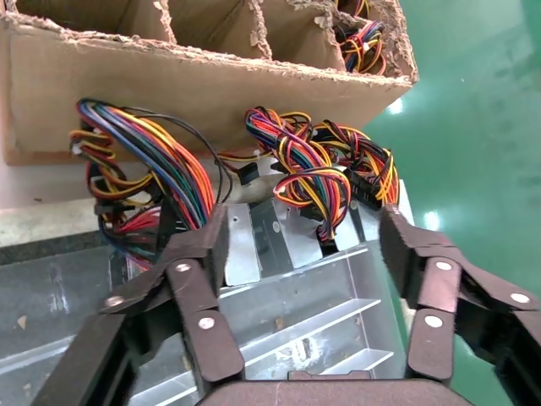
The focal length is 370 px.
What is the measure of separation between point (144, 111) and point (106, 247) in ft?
0.491

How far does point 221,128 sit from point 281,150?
0.312ft

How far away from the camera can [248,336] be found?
0.434 meters

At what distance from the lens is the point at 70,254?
34.2cm

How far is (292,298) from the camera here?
1.557 feet

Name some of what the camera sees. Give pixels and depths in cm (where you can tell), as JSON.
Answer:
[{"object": "brown carton", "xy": [174, 85], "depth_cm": 27.5}, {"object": "clear ribbed tray", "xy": [258, 331]}]

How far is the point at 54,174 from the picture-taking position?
1.397 feet

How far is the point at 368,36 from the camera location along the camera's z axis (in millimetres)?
383

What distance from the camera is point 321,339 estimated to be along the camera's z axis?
48.4cm

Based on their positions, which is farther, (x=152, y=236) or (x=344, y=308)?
(x=344, y=308)

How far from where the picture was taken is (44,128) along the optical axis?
27.6cm

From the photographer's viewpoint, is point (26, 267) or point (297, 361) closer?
point (26, 267)

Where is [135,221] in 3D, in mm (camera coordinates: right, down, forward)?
(-94, 13, 258)

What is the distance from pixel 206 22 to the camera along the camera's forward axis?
358 mm

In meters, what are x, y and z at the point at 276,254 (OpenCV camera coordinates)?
(0.006, 0.046, 0.333)

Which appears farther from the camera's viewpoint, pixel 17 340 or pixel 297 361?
pixel 297 361

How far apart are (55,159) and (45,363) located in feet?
0.713

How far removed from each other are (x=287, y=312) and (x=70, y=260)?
0.838 ft
